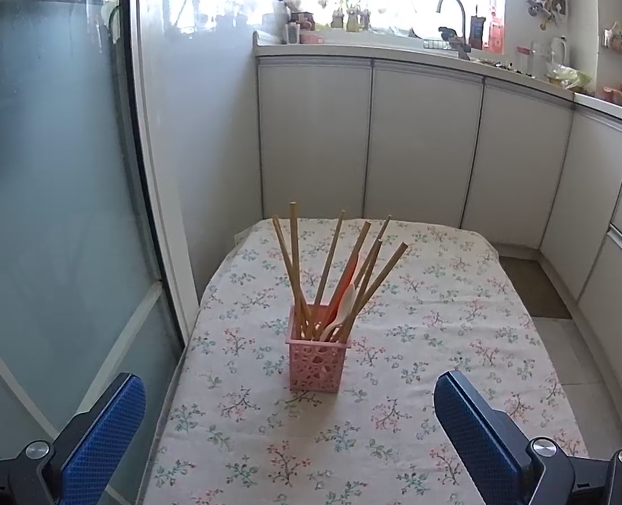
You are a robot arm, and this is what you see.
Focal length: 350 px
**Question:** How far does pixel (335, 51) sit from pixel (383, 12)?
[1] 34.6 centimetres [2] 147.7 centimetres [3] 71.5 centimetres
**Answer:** [3] 71.5 centimetres

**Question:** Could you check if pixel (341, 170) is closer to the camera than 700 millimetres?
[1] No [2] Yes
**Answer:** [1] No

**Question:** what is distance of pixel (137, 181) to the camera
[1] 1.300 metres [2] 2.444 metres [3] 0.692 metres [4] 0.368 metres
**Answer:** [4] 0.368 metres

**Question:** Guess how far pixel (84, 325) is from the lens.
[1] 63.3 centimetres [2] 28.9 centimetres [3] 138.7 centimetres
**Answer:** [2] 28.9 centimetres

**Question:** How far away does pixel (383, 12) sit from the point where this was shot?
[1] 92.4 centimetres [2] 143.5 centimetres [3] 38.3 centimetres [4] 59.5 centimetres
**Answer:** [2] 143.5 centimetres

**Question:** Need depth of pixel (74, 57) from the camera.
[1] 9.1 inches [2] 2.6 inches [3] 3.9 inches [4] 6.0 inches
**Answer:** [1] 9.1 inches

